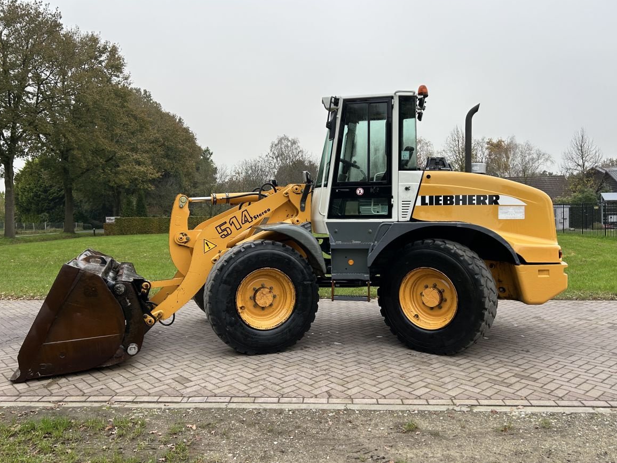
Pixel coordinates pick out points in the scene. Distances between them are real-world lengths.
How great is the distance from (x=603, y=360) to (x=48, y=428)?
5.49 metres

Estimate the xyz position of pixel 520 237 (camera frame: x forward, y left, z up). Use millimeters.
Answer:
(5557, -2454, -73)

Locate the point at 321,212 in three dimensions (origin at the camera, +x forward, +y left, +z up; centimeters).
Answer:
(592, -16, 24)

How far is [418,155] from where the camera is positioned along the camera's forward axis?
231 inches

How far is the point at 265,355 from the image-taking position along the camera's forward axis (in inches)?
214

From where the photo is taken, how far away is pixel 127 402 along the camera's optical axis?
414 centimetres

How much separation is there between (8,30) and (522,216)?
32585 mm

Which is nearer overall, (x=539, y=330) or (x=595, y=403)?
(x=595, y=403)

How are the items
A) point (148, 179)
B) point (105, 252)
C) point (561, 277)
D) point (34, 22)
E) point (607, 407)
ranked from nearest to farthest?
1. point (607, 407)
2. point (561, 277)
3. point (105, 252)
4. point (34, 22)
5. point (148, 179)

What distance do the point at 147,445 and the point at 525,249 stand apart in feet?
14.2

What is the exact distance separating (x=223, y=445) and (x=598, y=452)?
2.57 meters

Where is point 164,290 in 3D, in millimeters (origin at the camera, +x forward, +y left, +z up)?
(6094, 1850, -758)

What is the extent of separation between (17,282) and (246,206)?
7.95m

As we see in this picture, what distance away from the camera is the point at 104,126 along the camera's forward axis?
3329cm

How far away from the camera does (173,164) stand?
1661 inches

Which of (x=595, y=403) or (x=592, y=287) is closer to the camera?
(x=595, y=403)

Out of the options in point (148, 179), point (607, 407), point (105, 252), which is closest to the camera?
point (607, 407)

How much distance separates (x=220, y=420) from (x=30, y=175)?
50493 millimetres

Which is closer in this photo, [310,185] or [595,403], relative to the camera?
[595,403]

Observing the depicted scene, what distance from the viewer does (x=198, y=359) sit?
5372 mm

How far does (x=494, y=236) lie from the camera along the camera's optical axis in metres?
5.34

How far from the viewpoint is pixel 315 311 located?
18.1 ft

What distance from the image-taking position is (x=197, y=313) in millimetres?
7903
